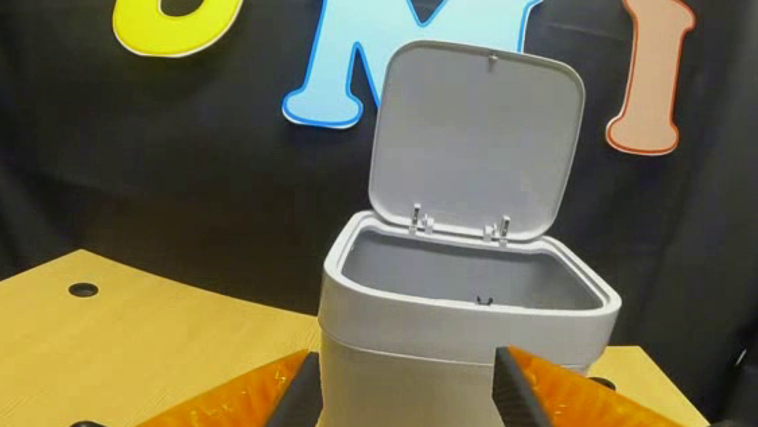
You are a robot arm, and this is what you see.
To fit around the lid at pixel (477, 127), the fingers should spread 18 cm.
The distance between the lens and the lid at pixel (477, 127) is 38 cm.
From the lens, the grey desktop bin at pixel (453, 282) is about 41 cm away.
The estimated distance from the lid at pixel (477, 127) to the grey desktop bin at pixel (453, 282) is 17 cm.
